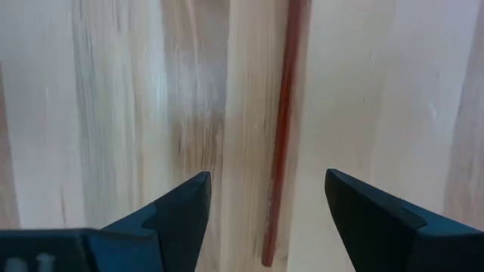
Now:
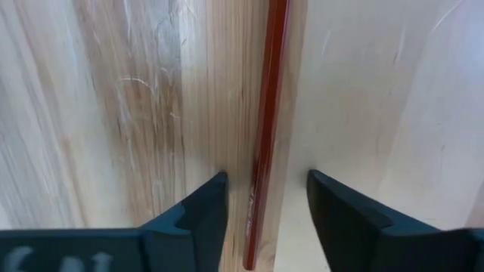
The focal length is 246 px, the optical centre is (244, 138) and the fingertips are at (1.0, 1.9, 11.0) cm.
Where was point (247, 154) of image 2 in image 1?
[267, 168]
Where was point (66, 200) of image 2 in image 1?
[131, 198]
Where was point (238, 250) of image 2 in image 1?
[258, 249]
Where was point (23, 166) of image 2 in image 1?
[108, 173]
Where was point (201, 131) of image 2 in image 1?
[235, 149]
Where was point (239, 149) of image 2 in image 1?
[260, 163]
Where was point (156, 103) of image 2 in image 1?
[206, 130]
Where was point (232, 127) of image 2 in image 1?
[256, 147]
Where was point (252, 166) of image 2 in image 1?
[270, 176]
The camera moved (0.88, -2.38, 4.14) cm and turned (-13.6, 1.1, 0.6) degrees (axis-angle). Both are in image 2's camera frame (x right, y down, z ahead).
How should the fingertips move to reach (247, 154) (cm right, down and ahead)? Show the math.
Same point in image 1: (267, 168)
Lens distortion: small
Without the rotation = (267, 168) rotated by (13.6, -1.1, -0.6) degrees = (262, 109)
Disparity in y = 109 - 154 = -45 px
Pixels from centre = 109 - 138 = -29 px
Depth = (focal length * move down - pixels from centre * move ahead) / disparity = (246 * (-2.38) - (-29) * 4.14) / (-45) = (-585.48 - (-120.06)) / (-45) = -465.42 / (-45) = 10.3 cm
Right of the camera = (x - centre x) * depth / focal length = (247 - 244) * 10.3 / 246 = 0.1 cm
Down from the camera = (y - centre y) * depth / focal length = (154 - 138) * 10.3 / 246 = 0.7 cm
Offset = (right, down, depth) - fingertips = (0.1, 0.7, 10.3) - (1.0, 1.9, 11.0) = (-0.9, -1.2, -0.7) cm
Between the fingers? maybe
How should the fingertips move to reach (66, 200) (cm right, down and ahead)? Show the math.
Same point in image 1: (131, 198)
Lens distortion: small
Without the rotation = (131, 198) rotated by (13.6, -1.1, -0.6) degrees = (129, 140)
Disparity in x = 129 - 66 = 63 px
Pixels from centre = 129 - 244 = -115 px
Depth = (focal length * move right - pixels from centre * move ahead) / disparity = (246 * 0.88 - (-115) * 4.14) / 63 = (216.48 - (-476.1)) / 63 = 692.58 / 63 = 11.0 cm
Right of the camera = (x - centre x) * depth / focal length = (66 - 244) * 11.0 / 246 = -8.0 cm
Down from the camera = (y - centre y) * depth / focal length = (200 - 138) * 11.0 / 246 = 2.8 cm
Offset = (right, down, depth) - fingertips = (-8.0, 2.8, 11.0) - (1.0, 1.9, 11.0) = (-9.0, 0.9, 0.0) cm
Between the fingers? no
